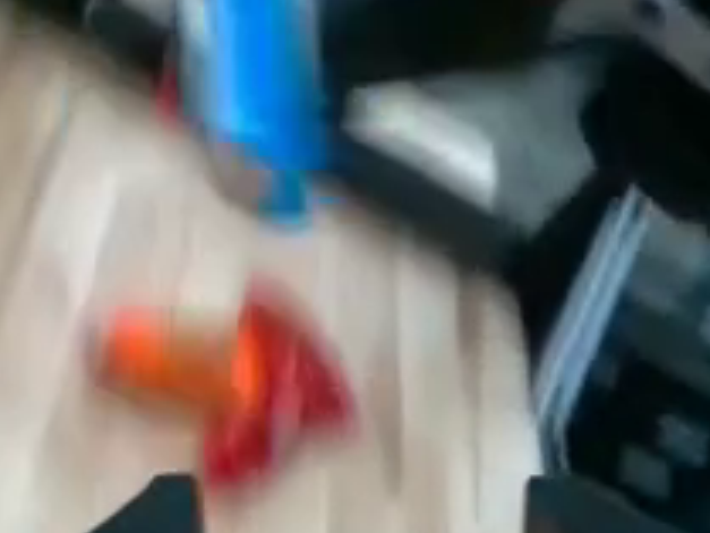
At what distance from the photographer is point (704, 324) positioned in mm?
846

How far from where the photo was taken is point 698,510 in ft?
2.767

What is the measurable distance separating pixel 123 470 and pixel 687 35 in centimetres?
29.7

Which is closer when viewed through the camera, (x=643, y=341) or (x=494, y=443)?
(x=494, y=443)

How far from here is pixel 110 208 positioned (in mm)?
552

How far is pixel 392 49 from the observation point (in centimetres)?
19.3

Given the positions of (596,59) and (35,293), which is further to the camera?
(35,293)

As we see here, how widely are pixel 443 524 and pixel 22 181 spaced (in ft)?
0.864

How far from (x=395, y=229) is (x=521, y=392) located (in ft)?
0.431

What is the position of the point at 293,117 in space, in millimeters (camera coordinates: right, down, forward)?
(-7, -16, 118)

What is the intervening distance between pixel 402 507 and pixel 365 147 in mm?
280

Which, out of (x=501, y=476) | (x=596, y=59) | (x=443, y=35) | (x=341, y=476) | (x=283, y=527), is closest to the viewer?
(x=443, y=35)

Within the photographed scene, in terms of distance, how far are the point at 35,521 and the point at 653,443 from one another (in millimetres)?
524

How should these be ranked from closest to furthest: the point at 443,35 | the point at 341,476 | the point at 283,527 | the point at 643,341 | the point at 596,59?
the point at 443,35
the point at 596,59
the point at 283,527
the point at 341,476
the point at 643,341

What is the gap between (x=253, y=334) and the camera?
0.522m

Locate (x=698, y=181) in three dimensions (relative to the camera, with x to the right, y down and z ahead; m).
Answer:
(0.070, -0.017, 0.233)

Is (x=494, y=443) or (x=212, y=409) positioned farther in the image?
(x=494, y=443)

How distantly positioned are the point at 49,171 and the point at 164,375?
0.139m

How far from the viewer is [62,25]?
0.631 m

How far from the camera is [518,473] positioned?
604 millimetres

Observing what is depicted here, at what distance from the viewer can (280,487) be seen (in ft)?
1.592

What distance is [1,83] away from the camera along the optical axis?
1.871 ft

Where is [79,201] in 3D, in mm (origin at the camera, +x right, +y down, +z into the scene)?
(-137, -32, 541)
